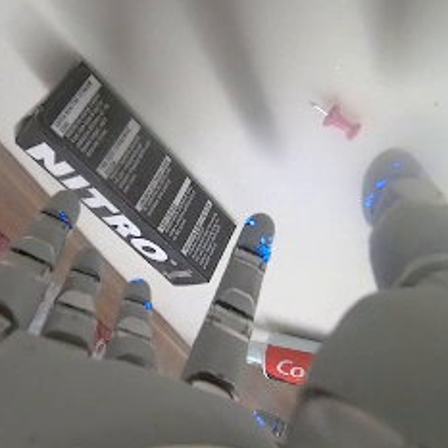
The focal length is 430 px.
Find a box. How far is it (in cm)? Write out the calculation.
Pixel: (81, 133)
Edges: (98, 217), (164, 150)
Span in the image = √((164 - 98)² + (217 - 150)²) = 94 px
True span ≈ 5.1 cm
Depth = focal length × true span / span in the image = 430 × 5.1 / 94 = 23.3 cm
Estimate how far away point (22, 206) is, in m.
0.479
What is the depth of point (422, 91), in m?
0.153
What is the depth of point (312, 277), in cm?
28.2
